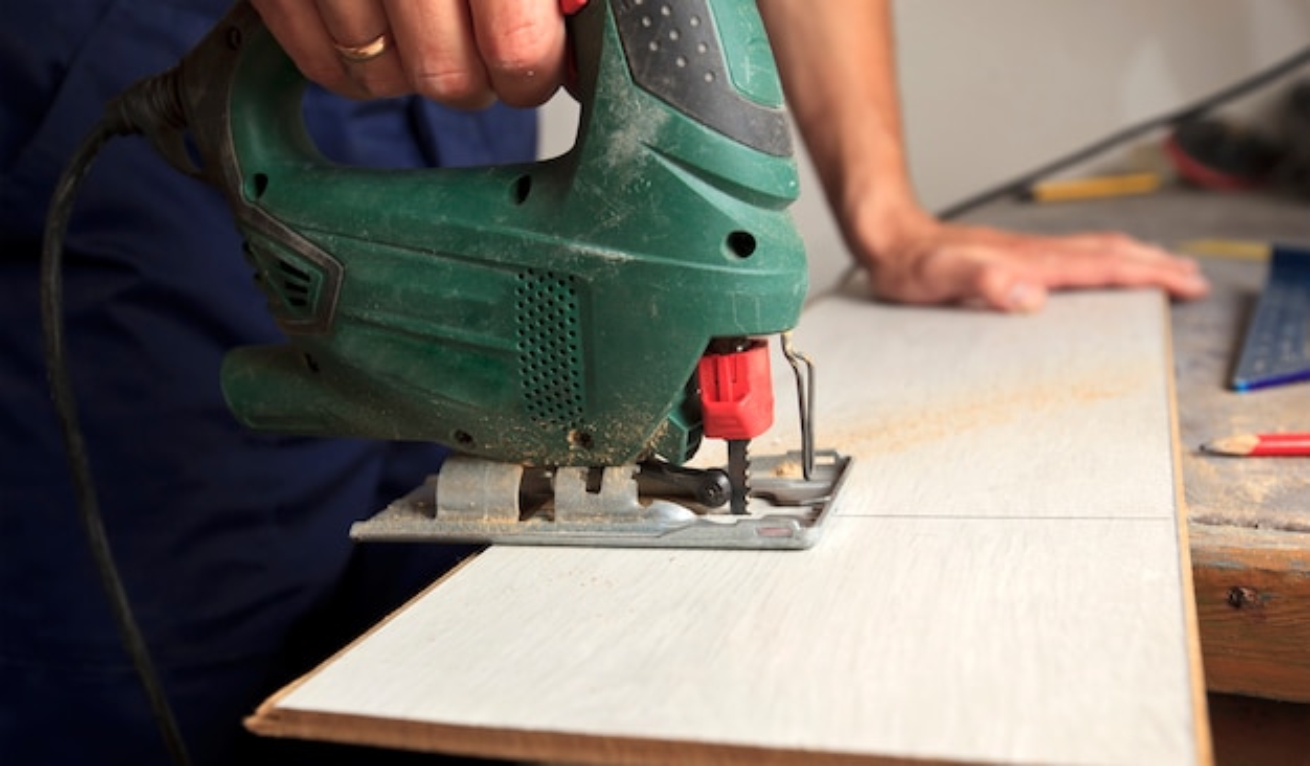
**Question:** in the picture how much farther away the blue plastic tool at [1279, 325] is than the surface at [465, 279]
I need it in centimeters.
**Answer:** Approximately 27.2 cm.

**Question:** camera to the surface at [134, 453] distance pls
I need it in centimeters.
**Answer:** Approximately 111.5 cm.

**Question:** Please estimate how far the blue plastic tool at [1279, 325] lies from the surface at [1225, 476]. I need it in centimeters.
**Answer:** Approximately 26.5 cm.

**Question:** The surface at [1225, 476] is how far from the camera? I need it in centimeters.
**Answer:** Approximately 92.5 cm.

